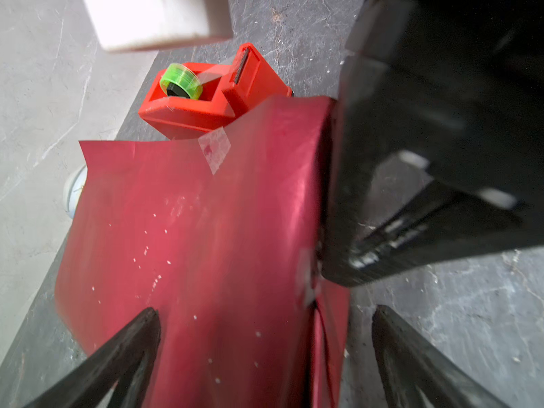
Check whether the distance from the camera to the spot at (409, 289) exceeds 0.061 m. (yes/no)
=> Yes.
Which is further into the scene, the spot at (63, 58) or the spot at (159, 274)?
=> spot at (63, 58)
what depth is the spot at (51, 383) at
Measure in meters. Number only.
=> 0.265
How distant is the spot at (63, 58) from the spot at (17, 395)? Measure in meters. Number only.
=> 0.490
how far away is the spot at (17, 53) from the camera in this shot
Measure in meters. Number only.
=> 0.345
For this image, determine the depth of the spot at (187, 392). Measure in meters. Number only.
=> 0.085
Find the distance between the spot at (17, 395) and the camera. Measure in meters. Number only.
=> 0.293
